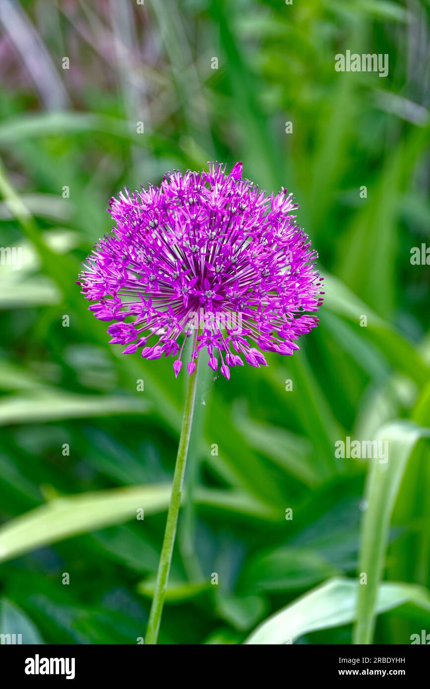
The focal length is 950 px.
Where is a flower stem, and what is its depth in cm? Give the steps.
Position in the image: (171, 514)
Endpoints: (151, 642), (196, 367)
Size in the image = √((196 − 151)² + (642 − 367)²) = 279 px
Real size ≈ 12.0 cm
Depth = focal length × real size / size in the image = 950 × 12.0 / 279 = 40.9 cm
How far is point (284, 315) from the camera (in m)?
0.403
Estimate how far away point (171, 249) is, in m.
0.408
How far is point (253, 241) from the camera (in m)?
0.409
